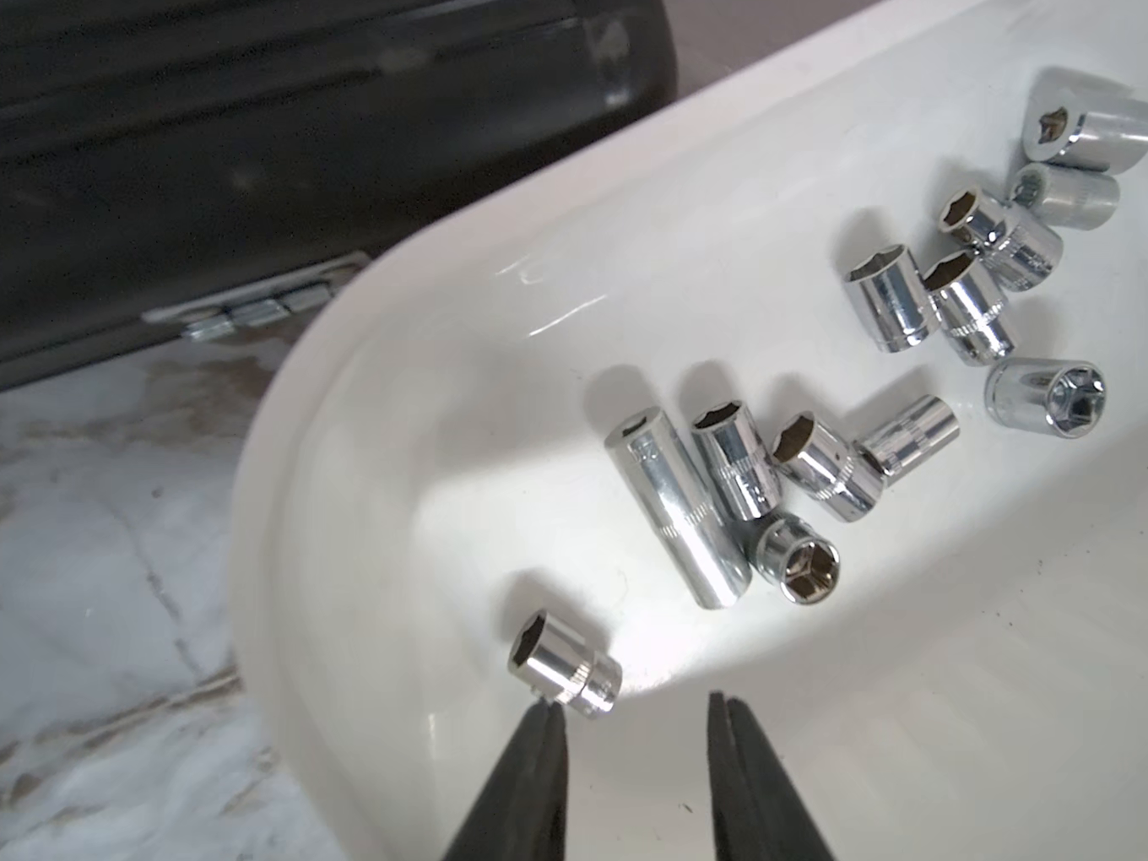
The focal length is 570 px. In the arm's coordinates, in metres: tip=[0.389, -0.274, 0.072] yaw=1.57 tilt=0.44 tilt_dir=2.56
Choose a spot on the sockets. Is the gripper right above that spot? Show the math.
Sockets: at (725, 464)
Going straight down, the gripper lands at: (591, 596)
Error right in the image ≈ 0.031 m
Error up in the image ≈ 0.032 m
Image right, in the arm's axes = (cos(yaw), sin(yaw)) = (cos(1.57), sin(1.57)) = (0.001, 1.000)
Image up, in the arm's axes = (-sin(yaw), cos(yaw)) = (-1.000, 0.001)
Move = error right × image right + error up × image up = 0.031 × (0.001, 1.000) + 0.032 × (-1.000, 0.001) = (-0.032, 0.031) m
New position = tip + move = (0.389, -0.274) + (-0.032, 0.031) = (0.357, -0.243) m
Length of the move = √((-0.032)² + 0.031²) = 0.045 m
Lined up (within 0.02 m)? 0.045 ≥ 0.02, so no
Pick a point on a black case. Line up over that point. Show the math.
Black case: at (192, 56)
Going straight down, the gripper lands at: (591, 596)
Error right in the image ≈ -0.055 m
Error up in the image ≈ 0.091 m
Image right, in the arm's axes = (cos(yaw), sin(yaw)) = (cos(1.57), sin(1.57)) = (0.001, 1.000)
Image up, in the arm's axes = (-sin(yaw), cos(yaw)) = (-1.000, 0.001)
Move = error right × image right + error up × image up = -0.055 × (0.001, 1.000) + 0.091 × (-1.000, 0.001) = (-0.091, -0.055) m
New position = tip + move = (0.389, -0.274) + (-0.091, -0.055) = (0.298, -0.329) m
Length of the move = √((-0.091)² + (-0.055)²) = 0.106 m
Lined up already (within 0.02 m)? 0.106 ≥ 0.02, so no
